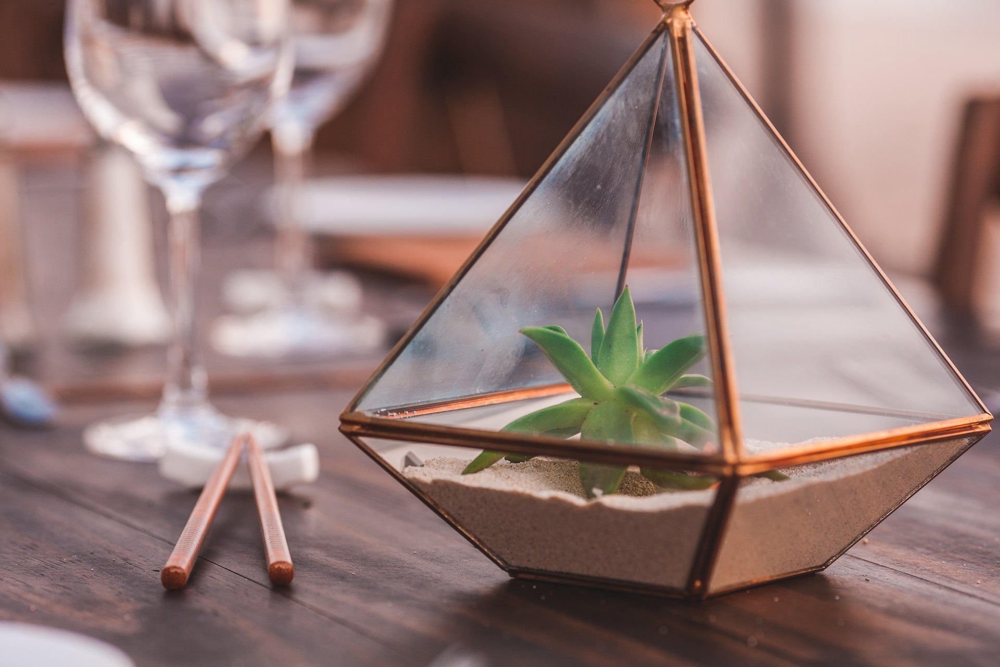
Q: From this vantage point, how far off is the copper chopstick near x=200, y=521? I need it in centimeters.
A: The copper chopstick near x=200, y=521 sits about 45.9 centimeters away.
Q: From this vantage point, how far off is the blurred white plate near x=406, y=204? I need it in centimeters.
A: The blurred white plate near x=406, y=204 sits about 113.9 centimeters away.
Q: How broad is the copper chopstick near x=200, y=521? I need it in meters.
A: roughly 0.006 meters
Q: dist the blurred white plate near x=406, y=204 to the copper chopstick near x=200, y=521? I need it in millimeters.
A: The distance is about 696 millimeters.
